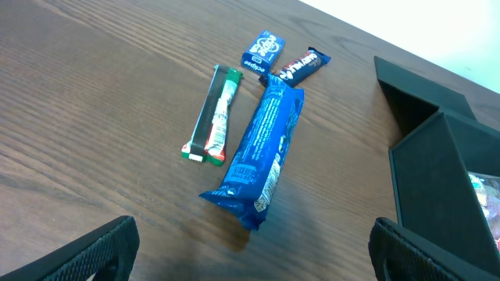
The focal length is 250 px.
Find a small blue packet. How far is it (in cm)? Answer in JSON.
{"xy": [261, 54], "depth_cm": 33.4}
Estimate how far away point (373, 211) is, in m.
0.265
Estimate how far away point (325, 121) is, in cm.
32.7
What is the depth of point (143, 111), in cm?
25.4
